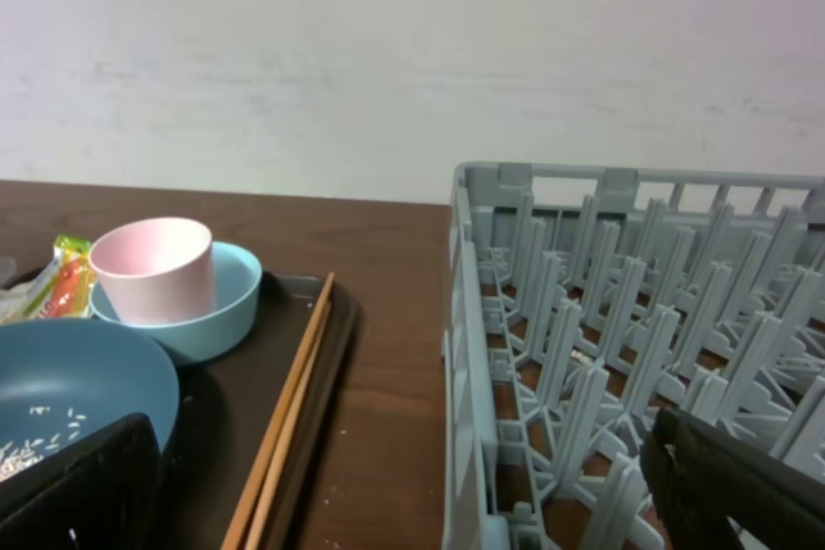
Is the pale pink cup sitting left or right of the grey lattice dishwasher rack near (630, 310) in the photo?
left
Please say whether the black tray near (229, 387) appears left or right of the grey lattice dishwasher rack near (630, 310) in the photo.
left
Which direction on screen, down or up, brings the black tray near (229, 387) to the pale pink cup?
up
